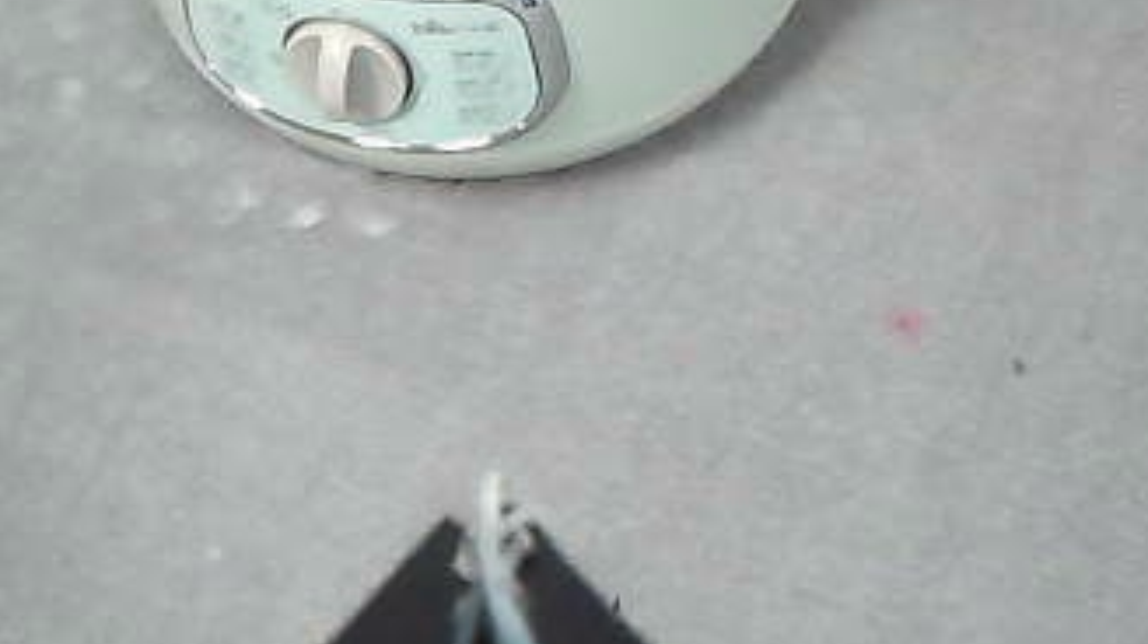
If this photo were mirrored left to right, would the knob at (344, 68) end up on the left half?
no
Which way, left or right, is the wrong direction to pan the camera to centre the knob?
right
